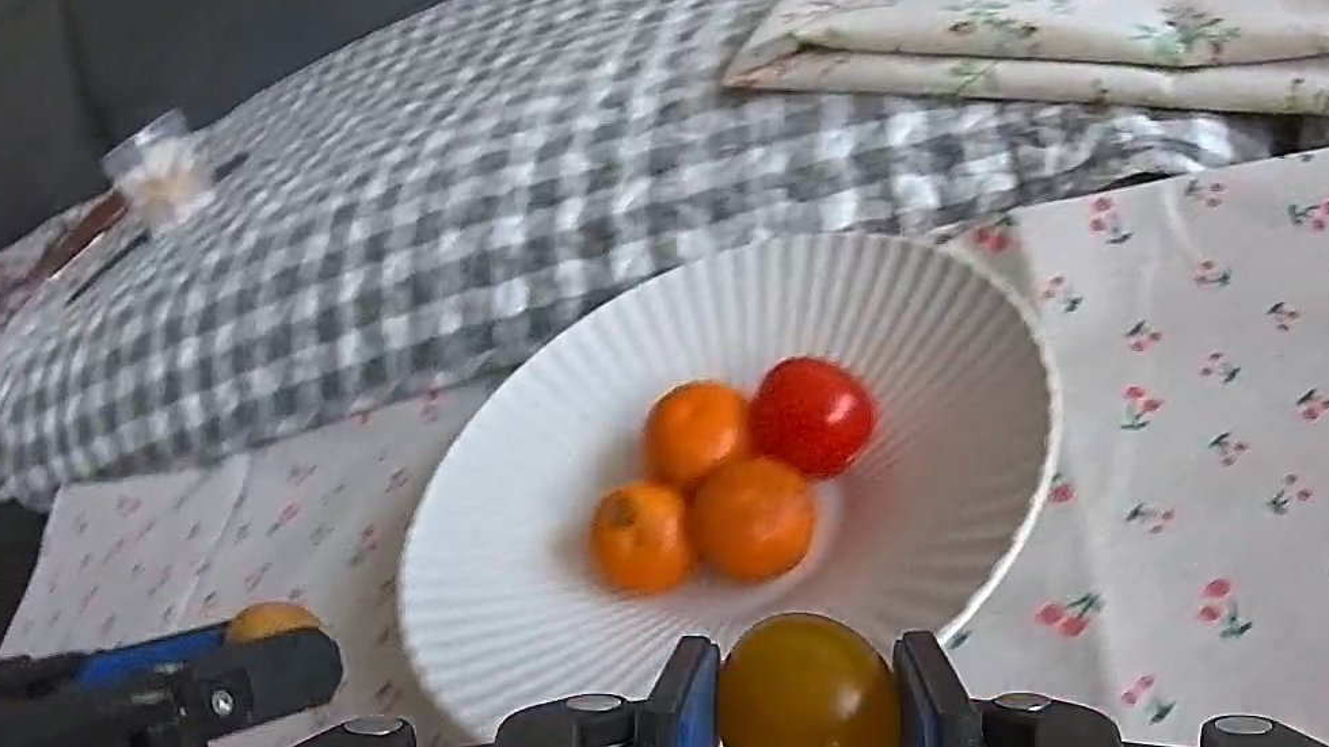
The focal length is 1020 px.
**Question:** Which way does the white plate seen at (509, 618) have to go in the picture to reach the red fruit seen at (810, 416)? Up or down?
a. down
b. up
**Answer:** b

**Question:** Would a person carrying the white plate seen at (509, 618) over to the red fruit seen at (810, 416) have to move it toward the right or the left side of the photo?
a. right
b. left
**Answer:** a

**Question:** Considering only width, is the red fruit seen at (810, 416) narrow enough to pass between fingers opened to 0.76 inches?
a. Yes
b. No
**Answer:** b

